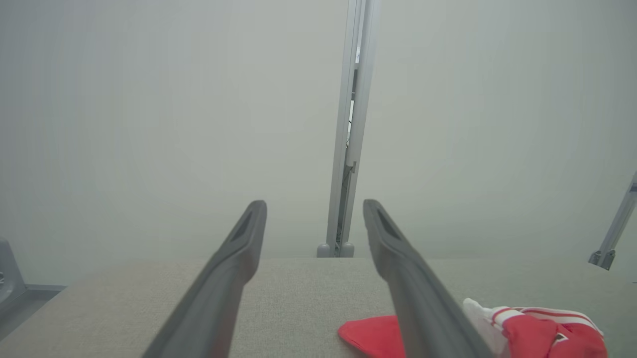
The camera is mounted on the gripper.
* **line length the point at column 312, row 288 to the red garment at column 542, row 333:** 27.4 cm
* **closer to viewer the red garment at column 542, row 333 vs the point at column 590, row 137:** the red garment at column 542, row 333
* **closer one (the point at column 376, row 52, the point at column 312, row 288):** the point at column 312, row 288
